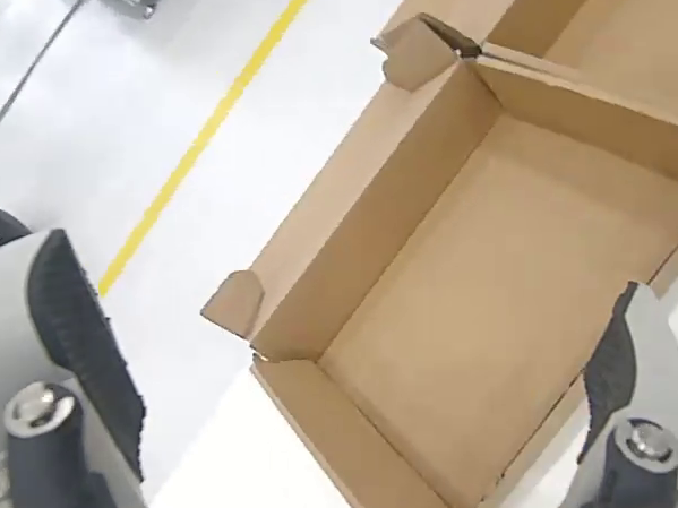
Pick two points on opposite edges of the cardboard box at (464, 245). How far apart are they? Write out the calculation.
Real size ≈ 32.4 cm
Opposite edges: (310, 449), (585, 85)
Apparent size = √((585 - 310)² + (449 - 85)²) = 456 px
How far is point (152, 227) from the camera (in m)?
2.041
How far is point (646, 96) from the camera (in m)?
0.341
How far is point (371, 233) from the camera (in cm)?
48.3
